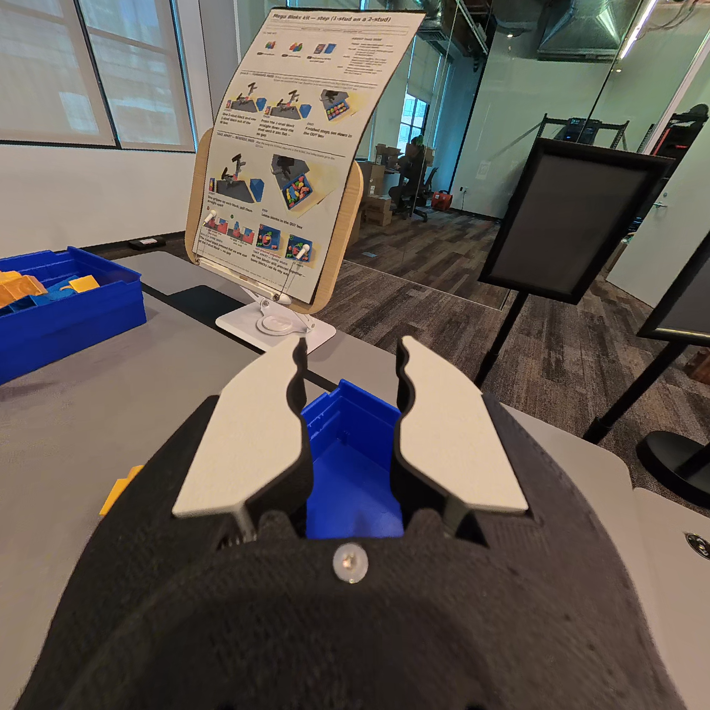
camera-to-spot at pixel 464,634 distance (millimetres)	43
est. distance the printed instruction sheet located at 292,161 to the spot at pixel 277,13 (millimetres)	285
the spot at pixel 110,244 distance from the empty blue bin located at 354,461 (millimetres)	3344
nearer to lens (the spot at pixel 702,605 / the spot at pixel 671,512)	spot at pixel 702,605
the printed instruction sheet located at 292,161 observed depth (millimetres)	445
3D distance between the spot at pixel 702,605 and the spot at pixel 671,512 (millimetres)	130
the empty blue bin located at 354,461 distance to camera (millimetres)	411
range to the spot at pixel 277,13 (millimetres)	495
